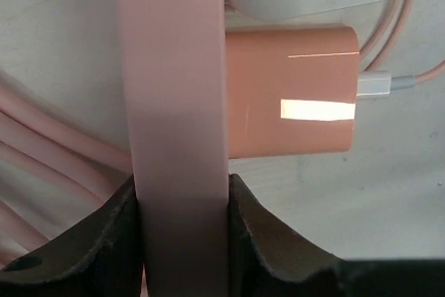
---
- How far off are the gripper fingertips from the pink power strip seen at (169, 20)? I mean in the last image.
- around 71 mm
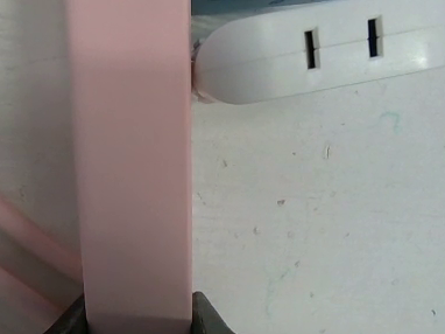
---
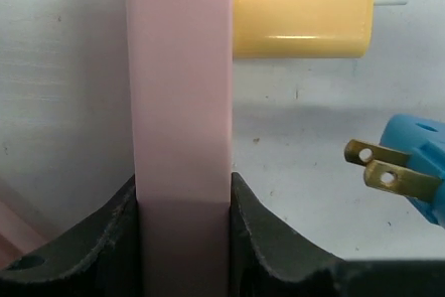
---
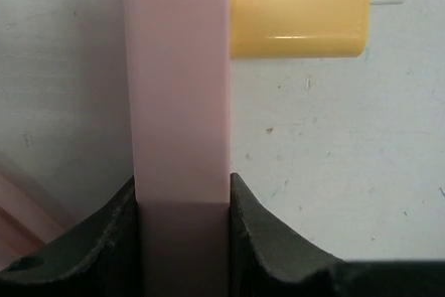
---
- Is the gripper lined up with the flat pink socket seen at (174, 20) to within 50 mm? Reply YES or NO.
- NO
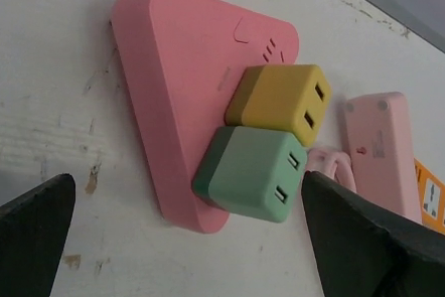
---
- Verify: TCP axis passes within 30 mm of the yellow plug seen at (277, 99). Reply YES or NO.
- NO
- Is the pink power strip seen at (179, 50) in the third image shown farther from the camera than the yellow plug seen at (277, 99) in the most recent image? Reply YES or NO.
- NO
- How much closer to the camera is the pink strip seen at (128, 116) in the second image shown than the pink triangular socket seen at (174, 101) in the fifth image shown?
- 94 mm
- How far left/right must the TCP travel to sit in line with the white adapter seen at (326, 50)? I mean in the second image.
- right 38 mm
